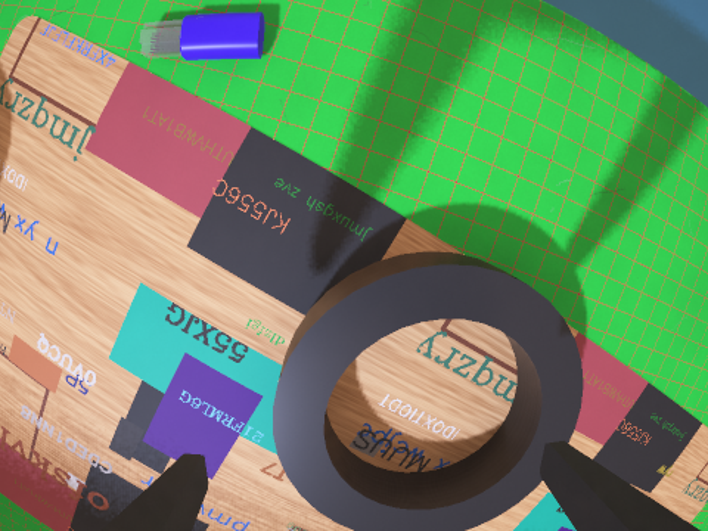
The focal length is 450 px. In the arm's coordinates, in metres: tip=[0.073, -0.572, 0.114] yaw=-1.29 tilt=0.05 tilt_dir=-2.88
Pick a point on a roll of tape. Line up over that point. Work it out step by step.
Roll of tape: at (390, 309)
Where the gripper would land: (364, 371)
Error right in the picture ≈ 0.006 m
Error up in the picture ≈ 0.031 m
Picture right, in the arm's axes = (cos(yaw), sin(yaw)) = (cos(-1.29), sin(-1.29)) = (0.277, -0.961)
Picture up, in the arm's axes = (-sin(yaw), cos(yaw)) = (0.961, 0.277)
Move = error right × picture right + error up × picture up = 0.006 × (0.277, -0.961) + 0.031 × (0.961, 0.277) = (0.031, 0.003) m
New position = tip + move = (0.073, -0.572) + (0.031, 0.003) = (0.104, -0.569) m
Length of the move = √(0.031² + 0.003²) = 0.031 m
Already lined up (within 0.02 m)? 0.031 ≥ 0.02, so no
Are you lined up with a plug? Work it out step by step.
Plug: at (205, 37)
Where the gripper would land: (364, 371)
Error right in the picture ≈ -0.052 m
Error up in the picture ≈ 0.117 m
Picture right, in the arm's axes = (cos(yaw), sin(yaw)) = (cos(-1.29), sin(-1.29)) = (0.277, -0.961)
Picture up, in the arm's axes = (-sin(yaw), cos(yaw)) = (0.961, 0.277)
Move = error right × picture right + error up × picture up = -0.052 × (0.277, -0.961) + 0.117 × (0.961, 0.277) = (0.098, 0.082) m
New position = tip + move = (0.073, -0.572) + (0.098, 0.082) = (0.171, -0.490) m
Length of the move = √(0.098² + 0.082²) = 0.128 m
Lined up (within 0.02 m)? 0.128 ≥ 0.02, so no
